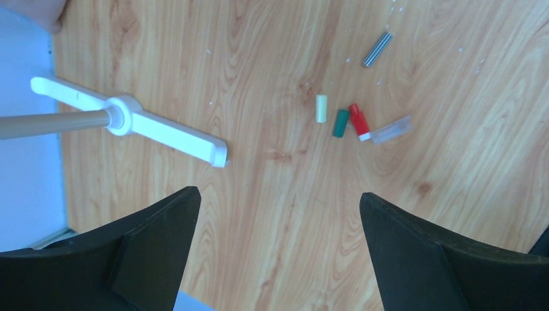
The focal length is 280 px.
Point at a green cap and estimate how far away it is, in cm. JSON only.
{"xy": [342, 118], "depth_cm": 30.6}
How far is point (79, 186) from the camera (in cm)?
53.4
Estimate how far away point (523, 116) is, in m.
0.25
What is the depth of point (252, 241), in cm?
41.7
